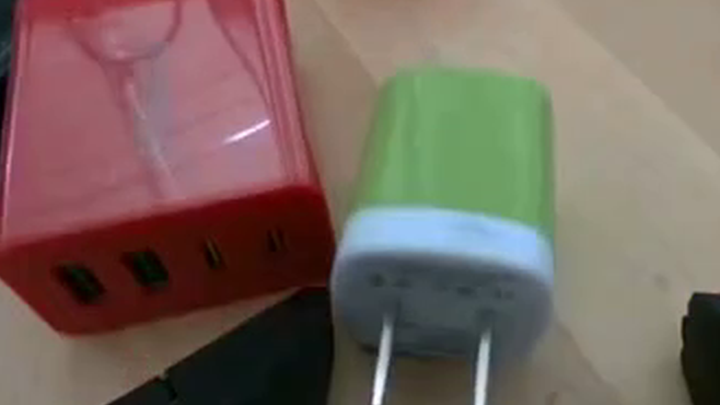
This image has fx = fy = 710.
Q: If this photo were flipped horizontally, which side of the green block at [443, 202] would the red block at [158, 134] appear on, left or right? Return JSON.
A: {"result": "right"}
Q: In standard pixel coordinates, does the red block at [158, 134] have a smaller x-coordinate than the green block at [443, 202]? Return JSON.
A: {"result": "yes"}
